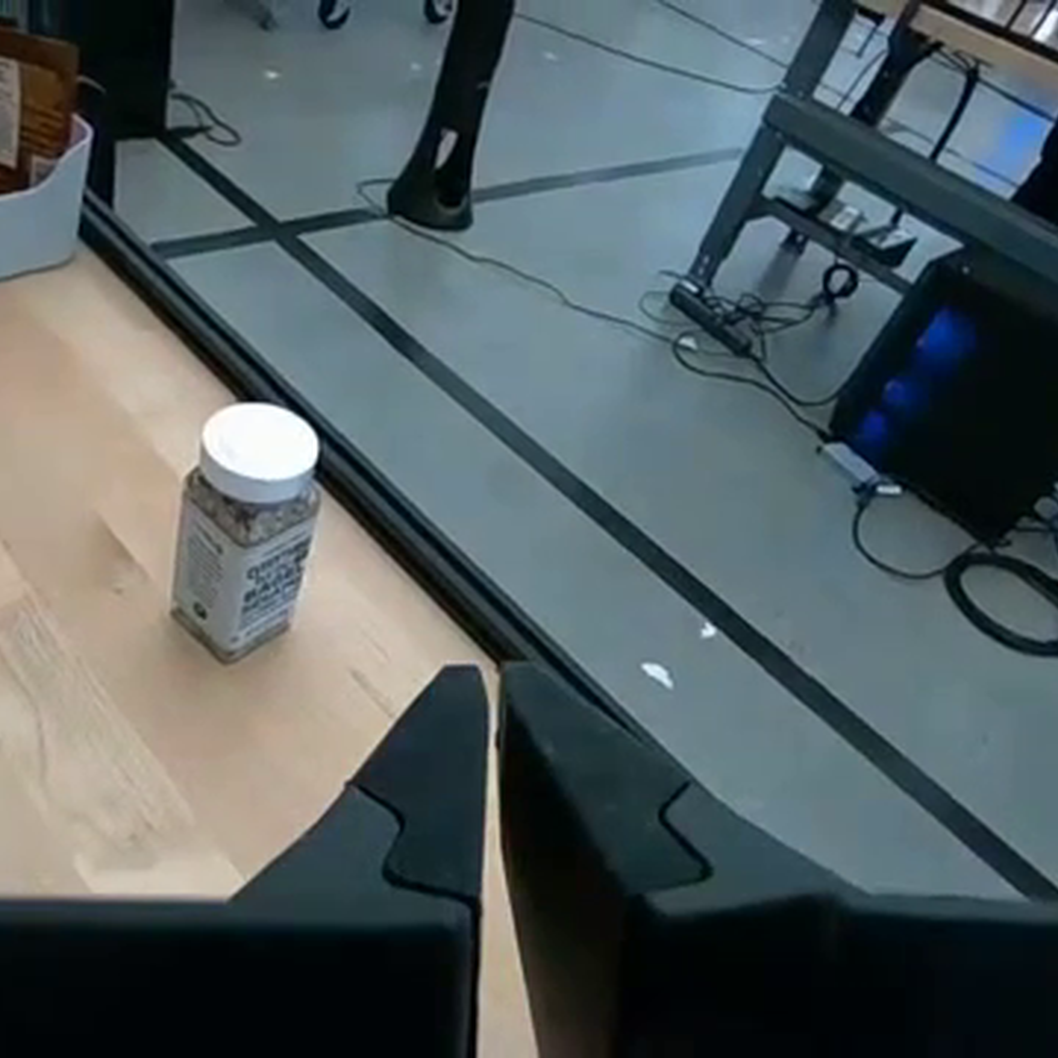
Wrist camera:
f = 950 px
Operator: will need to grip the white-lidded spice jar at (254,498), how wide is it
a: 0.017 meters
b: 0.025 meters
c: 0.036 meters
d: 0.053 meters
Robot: d
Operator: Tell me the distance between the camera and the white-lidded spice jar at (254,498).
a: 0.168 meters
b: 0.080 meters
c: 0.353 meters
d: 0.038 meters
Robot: c
